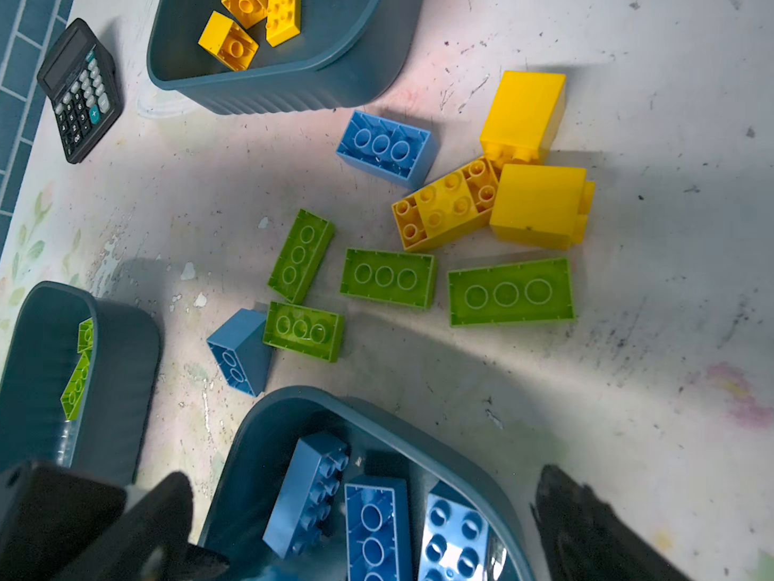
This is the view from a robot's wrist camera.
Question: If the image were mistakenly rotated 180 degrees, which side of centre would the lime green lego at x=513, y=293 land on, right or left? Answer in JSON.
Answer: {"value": "left"}

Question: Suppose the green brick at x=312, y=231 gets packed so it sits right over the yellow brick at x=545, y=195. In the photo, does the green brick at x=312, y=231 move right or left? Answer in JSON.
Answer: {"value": "right"}

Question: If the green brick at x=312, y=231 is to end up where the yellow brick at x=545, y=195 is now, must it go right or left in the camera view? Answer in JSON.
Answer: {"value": "right"}

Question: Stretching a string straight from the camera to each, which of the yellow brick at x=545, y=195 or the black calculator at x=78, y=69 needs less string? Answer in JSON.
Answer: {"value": "the yellow brick"}

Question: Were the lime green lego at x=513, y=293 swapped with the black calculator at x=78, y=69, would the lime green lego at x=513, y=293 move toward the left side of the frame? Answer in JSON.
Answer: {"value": "yes"}

